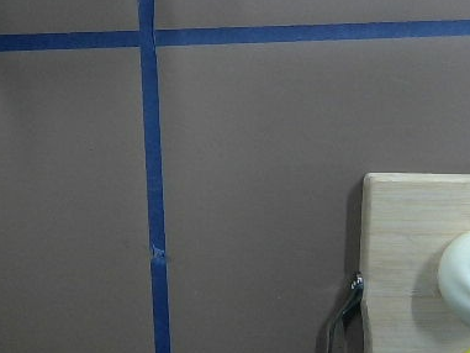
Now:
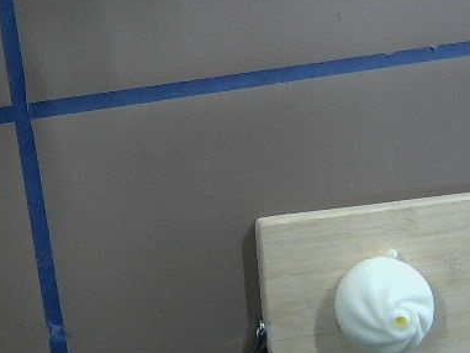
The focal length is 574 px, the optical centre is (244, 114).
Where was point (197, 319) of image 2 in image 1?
[295, 263]
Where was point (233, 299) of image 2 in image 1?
[332, 249]
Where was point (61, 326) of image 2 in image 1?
[163, 250]
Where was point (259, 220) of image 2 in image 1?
[370, 175]
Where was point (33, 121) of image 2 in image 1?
[158, 48]
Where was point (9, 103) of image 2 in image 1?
[136, 27]
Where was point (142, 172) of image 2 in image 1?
[258, 111]
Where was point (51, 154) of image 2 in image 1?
[171, 83]
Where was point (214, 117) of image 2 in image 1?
[336, 65]
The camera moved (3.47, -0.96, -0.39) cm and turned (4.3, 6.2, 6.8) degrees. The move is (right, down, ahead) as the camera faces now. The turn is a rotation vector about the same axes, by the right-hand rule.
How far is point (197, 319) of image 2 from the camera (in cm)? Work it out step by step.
Same point in image 1: (295, 263)
Lens distortion: small
Corrected for the turn = (295, 263) rotated by (-4.3, -6.2, -6.8) degrees = (253, 305)
Disparity in x = 253 - 197 = 56 px
Pixels from centre = 253 - 244 = 9 px
Depth = (focal length × move right - pixels from centre × move ahead) / disparity = (574 × 3.47 - 9 × (-0.39)) / 56 = (1991.78 - (-3.51)) / 56 = 1995.29 / 56 = 35.6 cm
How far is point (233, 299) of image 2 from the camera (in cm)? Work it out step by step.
Same point in image 1: (332, 249)
Lens distortion: small
Corrected for the turn = (332, 249) rotated by (-4.3, -6.2, -6.8) degrees = (288, 285)
Disparity in x = 288 - 233 = 55 px
Pixels from centre = 288 - 244 = 44 px
Depth = (focal length × move right - pixels from centre × move ahead) / disparity = (574 × 3.47 - 44 × (-0.39)) / 55 = (1991.78 - (-17.16)) / 55 = 2008.94 / 55 = 36.5 cm
